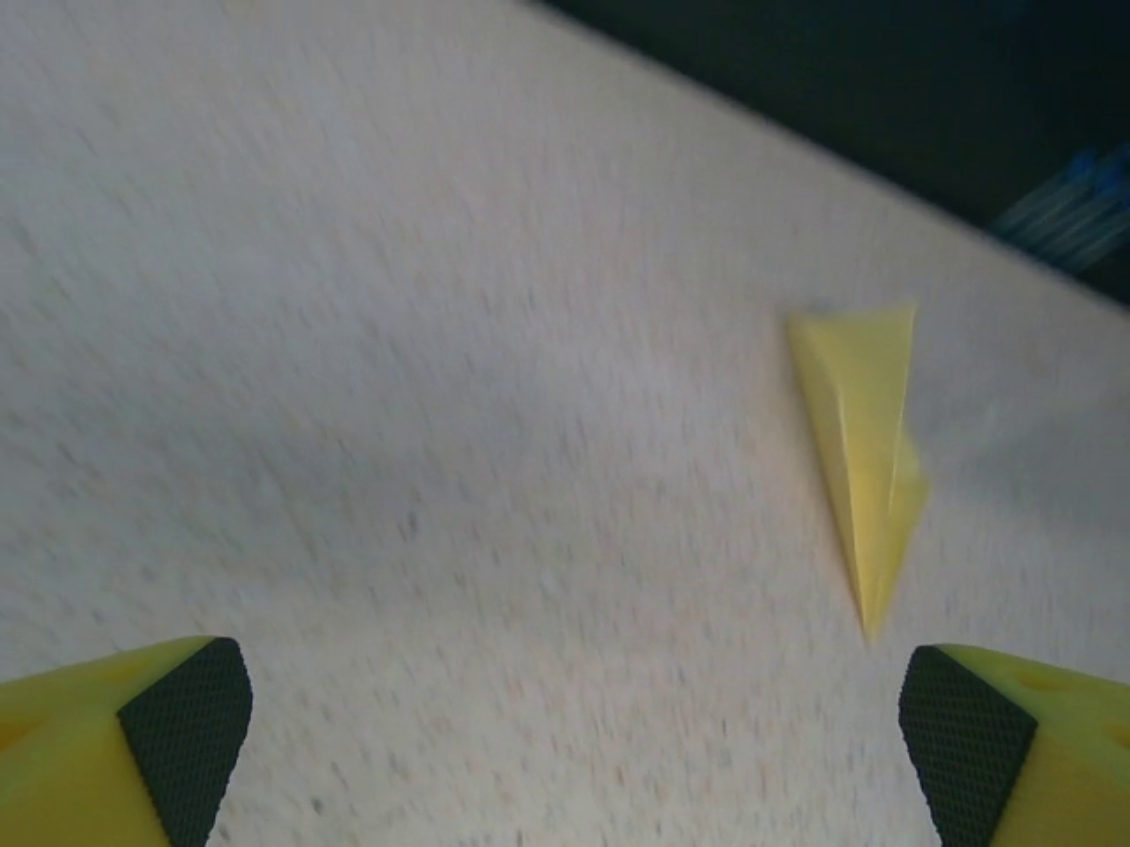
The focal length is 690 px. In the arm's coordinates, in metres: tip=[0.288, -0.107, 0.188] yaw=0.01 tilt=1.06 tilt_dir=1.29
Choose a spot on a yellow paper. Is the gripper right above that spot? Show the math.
Yellow paper: pixel (853, 357)
Spot straight below the gripper: (340, 756)
Gap right in the image: about 0.250 m
Gap up in the image: about 0.220 m
Image right, in the arm's axes = (cos(yaw), sin(yaw)) = (cos(0.01), sin(0.01)) = (1.000, 0.010)
Image up, in the arm's axes = (-sin(yaw), cos(yaw)) = (-0.010, 1.000)
Move = gap right * image right + gap up * image up = 0.250 * (1.000, 0.010) + 0.220 * (-0.010, 1.000) = (0.248, 0.223) m
Target = tip + move = (0.288, -0.107) + (0.248, 0.223) = (0.536, 0.116) m
Distance to move = sqrt(0.248^2 + 0.223^2) = 0.334 m
Lined up (within 0.02 m)? 0.334 >= 0.02, so no
